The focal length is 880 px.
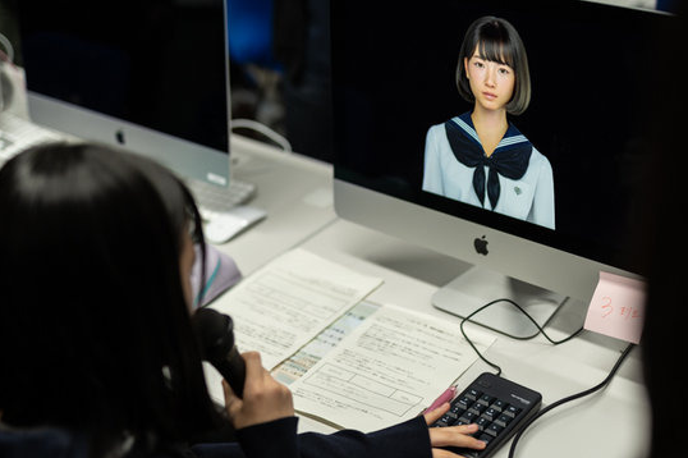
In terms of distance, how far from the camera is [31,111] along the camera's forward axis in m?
2.02

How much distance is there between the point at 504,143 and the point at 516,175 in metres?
0.05

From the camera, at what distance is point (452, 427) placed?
3.82ft

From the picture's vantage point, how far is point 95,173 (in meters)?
0.84

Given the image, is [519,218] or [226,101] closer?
[519,218]

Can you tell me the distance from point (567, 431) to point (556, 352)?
187 millimetres

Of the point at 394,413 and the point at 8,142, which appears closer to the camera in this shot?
the point at 394,413

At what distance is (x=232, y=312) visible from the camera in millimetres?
1456

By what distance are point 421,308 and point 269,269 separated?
286 millimetres

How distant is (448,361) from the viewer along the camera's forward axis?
1.33 m

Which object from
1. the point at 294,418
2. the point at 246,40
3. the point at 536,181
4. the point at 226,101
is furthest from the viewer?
the point at 246,40

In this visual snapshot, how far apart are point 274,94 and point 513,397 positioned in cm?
232

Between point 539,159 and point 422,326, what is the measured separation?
329 mm

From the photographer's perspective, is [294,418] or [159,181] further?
[294,418]

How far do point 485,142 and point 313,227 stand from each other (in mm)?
508

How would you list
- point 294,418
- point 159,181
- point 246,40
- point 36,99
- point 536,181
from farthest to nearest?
point 246,40
point 36,99
point 536,181
point 294,418
point 159,181

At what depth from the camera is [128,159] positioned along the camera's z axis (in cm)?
87

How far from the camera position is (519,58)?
49.2 inches

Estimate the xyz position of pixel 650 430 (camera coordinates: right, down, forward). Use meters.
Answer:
(0.22, 0.14, 0.62)

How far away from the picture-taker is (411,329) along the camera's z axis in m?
1.40

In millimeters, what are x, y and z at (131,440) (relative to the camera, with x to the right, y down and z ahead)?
(-214, 213, 883)

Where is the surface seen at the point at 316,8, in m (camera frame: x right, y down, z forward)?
(-0.08, -0.66, 2.64)

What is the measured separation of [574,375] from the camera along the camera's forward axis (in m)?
1.31
